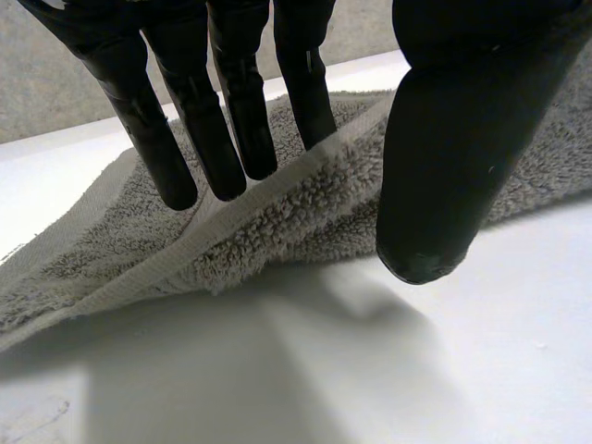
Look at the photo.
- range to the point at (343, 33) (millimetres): 713
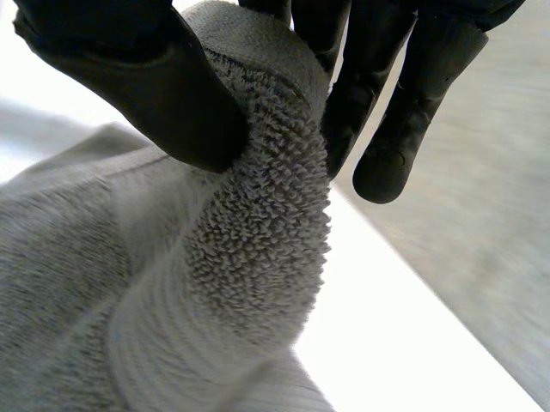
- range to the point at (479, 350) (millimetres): 541
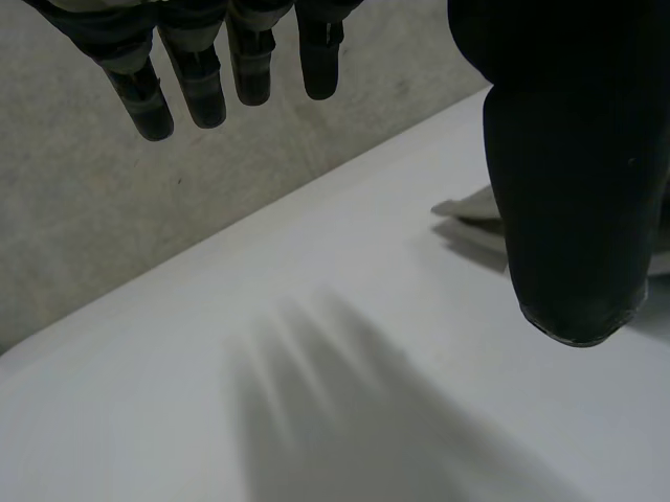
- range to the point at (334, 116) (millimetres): 712
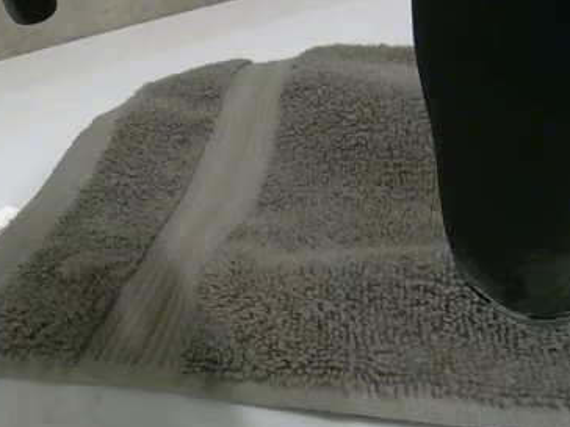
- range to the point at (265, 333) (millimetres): 202
